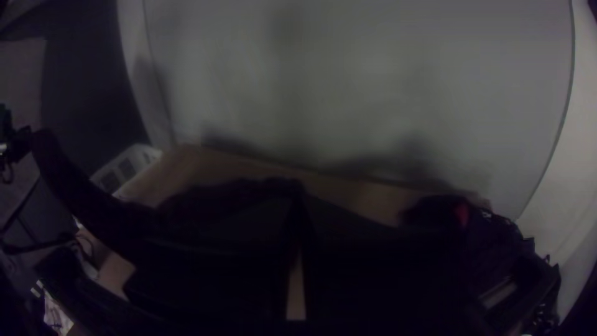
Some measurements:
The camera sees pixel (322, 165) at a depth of 78.3 centimetres.
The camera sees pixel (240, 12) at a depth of 61.3 centimetres.
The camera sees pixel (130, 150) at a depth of 95.7 centimetres.
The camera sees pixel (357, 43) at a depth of 51.7 centimetres.
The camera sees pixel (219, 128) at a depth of 96.0 centimetres.
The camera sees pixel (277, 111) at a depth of 75.6 centimetres.
